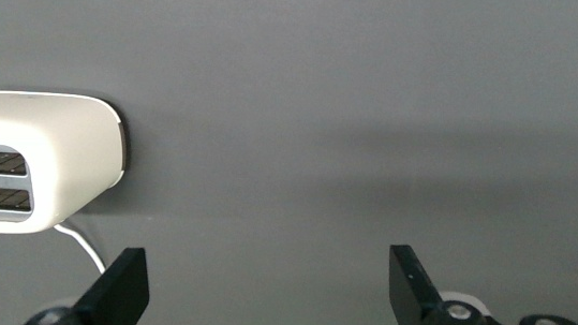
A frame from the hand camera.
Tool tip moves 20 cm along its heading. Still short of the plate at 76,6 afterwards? can't see any plate
Distance from the end of the fingers to the toaster, please. (Unit: centimetres) Digits only. 37.3
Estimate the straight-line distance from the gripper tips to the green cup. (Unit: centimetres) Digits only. no green cup in view
